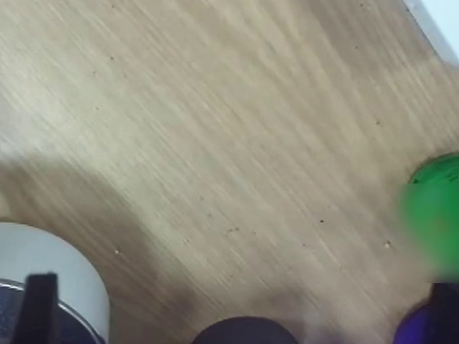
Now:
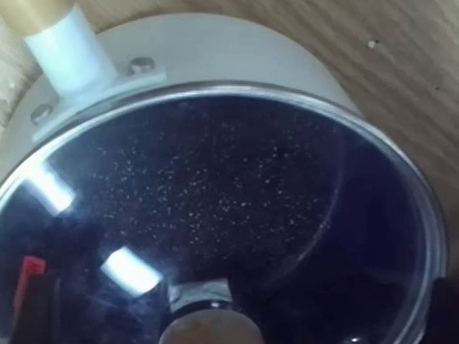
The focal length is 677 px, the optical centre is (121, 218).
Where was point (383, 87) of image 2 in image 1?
[124, 273]
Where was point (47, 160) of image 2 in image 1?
out of view
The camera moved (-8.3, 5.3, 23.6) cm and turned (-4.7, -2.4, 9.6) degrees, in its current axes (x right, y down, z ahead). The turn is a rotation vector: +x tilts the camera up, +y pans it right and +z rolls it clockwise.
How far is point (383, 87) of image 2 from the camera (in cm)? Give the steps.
Same point in image 1: (124, 273)
Lens distortion: small
With the camera's turn undone = (124, 273) rotated by (4.7, 2.4, -9.6) degrees = (157, 214)
Disparity in x = 157 - 383 = -226 px
Pixels from centre = 157 - 121 = 36 px
Depth = (focal length * move right - pixels from centre * move ahead) / disparity = (677 * (-8.3) - 36 * 23.6) / (-226) = (-5619.1 - 849.6) / (-226) = -6468.7 / (-226) = 28.6 cm
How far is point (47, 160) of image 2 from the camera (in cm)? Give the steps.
Same point in image 1: out of view, so can't triangulate
Depth by eye: about 20.3 cm
